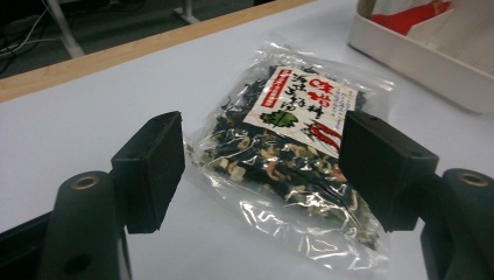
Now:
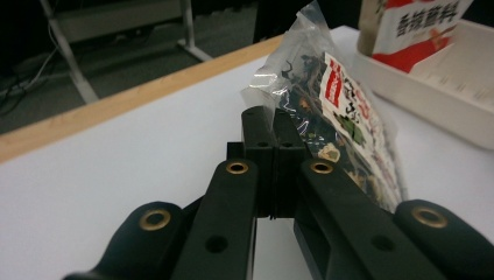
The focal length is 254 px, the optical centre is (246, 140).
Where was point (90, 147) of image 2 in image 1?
[87, 93]
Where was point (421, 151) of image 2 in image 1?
[411, 111]
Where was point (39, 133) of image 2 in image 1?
[34, 80]
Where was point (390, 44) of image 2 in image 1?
[390, 5]
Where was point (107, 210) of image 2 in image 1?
[105, 150]
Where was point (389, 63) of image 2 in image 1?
[387, 25]
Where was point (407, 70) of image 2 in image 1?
[404, 33]
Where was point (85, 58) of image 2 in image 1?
[77, 23]
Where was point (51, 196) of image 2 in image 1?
[50, 135]
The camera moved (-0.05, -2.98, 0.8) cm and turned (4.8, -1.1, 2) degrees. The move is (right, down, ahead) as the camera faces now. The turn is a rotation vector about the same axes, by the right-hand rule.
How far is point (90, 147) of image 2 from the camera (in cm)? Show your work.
In image 1: (87, 93)
Lens distortion: small
Without the rotation = (87, 93) rotated by (-4.8, 1.1, -2) degrees = (94, 120)
Disparity in y = 120 − 147 = -27 px
Pixels from centre = 120 − 140 = -20 px
Depth = (focal length × move down − pixels from centre × move ahead) / disparity = (254 × (-2.98) − (-20) × 0.8) / (-27) = (-756.92 − (-16)) / (-27) = -740.92 / (-27) = 27.4 cm
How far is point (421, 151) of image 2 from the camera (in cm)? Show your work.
In image 1: (411, 111)
Lens distortion: small
Without the rotation = (411, 111) rotated by (-4.8, 1.1, -2) degrees = (416, 126)
Disparity in y = 126 − 151 = -25 px
Pixels from centre = 126 − 140 = -14 px
Depth = (focal length × move down − pixels from centre × move ahead) / disparity = (254 × (-2.98) − (-14) × 0.8) / (-25) = (-756.92 − (-11.2)) / (-25) = -745.72 / (-25) = 29.8 cm
